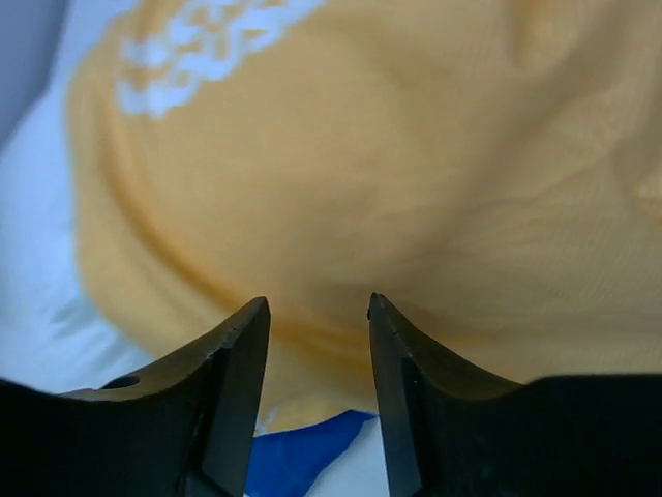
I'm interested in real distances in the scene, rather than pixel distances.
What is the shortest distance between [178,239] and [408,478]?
18.8cm

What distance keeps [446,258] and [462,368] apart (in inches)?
3.11

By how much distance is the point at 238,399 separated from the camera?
95 mm

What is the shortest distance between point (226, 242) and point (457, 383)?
0.16 metres

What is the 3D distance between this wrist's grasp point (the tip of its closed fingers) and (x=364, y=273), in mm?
36

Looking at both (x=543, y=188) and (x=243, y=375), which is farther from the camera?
(x=543, y=188)

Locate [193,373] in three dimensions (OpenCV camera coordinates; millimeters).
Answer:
(-27, 23, 79)

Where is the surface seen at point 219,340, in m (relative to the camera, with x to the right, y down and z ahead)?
(-0.028, 0.021, 0.100)

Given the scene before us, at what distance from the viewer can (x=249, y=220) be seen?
0.664 feet

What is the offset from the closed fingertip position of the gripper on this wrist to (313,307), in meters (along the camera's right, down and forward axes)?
(-0.004, 0.005, 0.035)

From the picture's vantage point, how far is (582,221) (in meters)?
0.14

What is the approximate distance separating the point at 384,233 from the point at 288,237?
4.7cm

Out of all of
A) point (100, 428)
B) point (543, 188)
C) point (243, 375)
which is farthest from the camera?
point (543, 188)

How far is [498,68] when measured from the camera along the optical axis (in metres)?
0.15

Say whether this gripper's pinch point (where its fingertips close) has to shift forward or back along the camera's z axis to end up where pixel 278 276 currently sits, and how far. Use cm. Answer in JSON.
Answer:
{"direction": "forward", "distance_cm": 4.5}

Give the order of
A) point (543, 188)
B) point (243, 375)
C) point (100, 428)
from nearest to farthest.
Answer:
point (100, 428) → point (243, 375) → point (543, 188)

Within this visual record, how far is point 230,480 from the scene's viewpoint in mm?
87

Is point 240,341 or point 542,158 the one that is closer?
point 240,341

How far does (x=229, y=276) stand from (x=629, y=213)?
17.0cm

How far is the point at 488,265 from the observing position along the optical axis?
14.9cm

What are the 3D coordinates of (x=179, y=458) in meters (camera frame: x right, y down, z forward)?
(-0.024, 0.032, 0.063)

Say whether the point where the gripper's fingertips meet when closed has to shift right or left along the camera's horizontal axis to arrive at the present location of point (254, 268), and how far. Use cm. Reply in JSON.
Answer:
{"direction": "left", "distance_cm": 3.3}

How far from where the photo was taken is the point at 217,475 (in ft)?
0.26

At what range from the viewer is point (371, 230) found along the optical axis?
17.6cm

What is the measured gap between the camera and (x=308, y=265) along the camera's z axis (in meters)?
0.19

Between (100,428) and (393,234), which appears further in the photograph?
(393,234)

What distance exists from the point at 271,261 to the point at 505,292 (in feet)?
0.34
